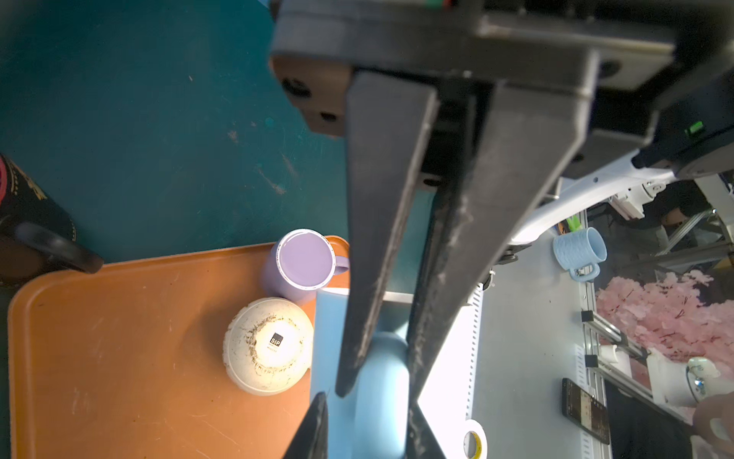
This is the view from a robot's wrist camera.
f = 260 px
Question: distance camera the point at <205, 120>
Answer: Around 40 centimeters.

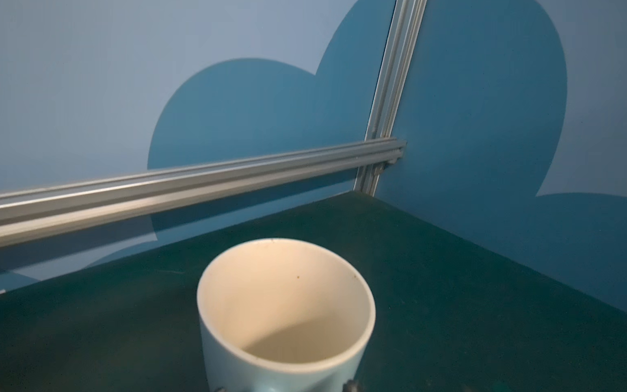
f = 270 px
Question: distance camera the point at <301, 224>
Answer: Around 40 centimeters.

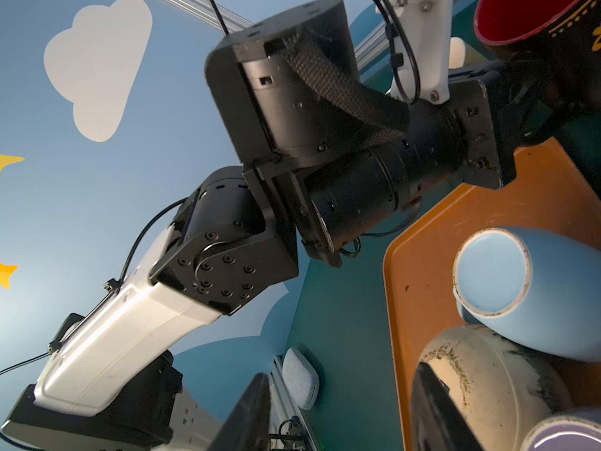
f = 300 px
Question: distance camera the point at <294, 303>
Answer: Around 84 centimeters.

